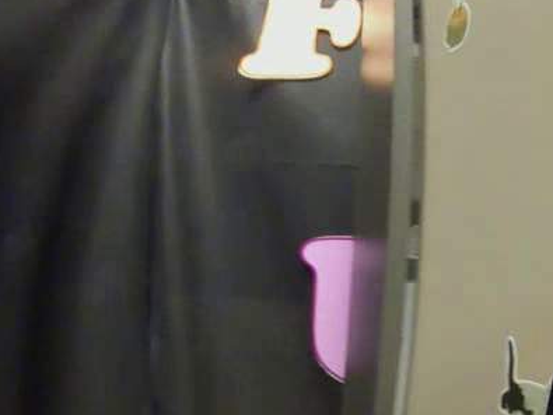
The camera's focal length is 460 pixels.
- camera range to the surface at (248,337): 0.782 m
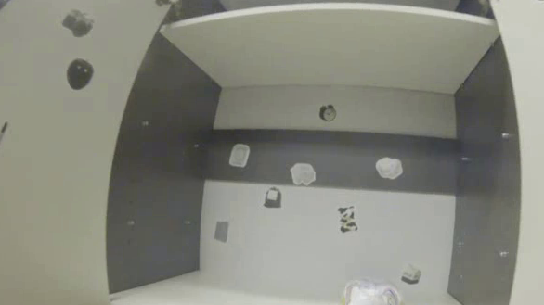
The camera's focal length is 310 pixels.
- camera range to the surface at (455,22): 0.313 m
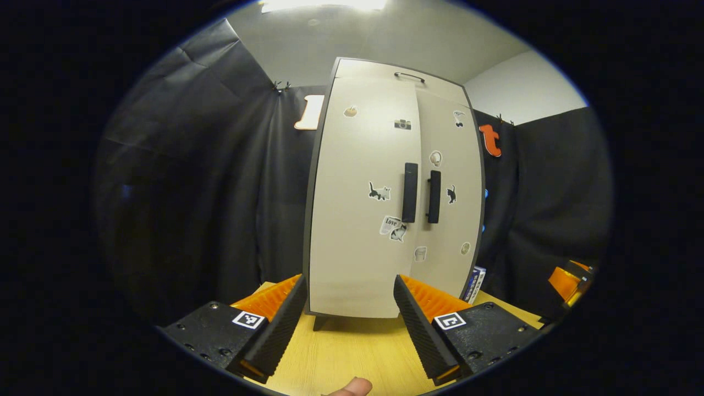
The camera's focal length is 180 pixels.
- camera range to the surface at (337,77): 0.404 m
